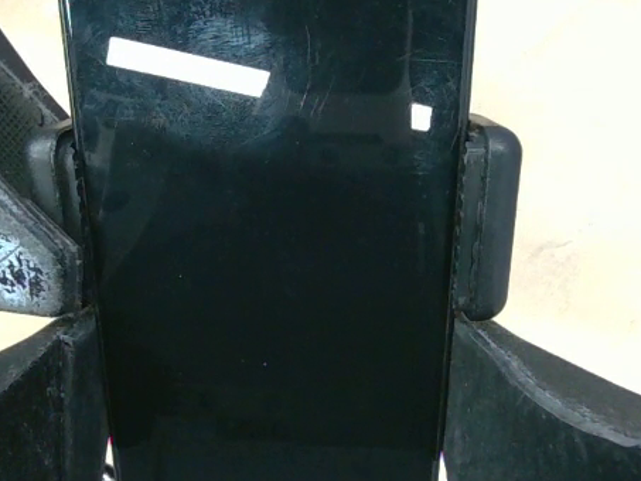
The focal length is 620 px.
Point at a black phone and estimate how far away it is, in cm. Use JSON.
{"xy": [269, 6], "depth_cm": 10.3}
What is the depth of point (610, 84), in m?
0.314
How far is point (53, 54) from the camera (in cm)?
39.1
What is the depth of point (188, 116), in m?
0.109
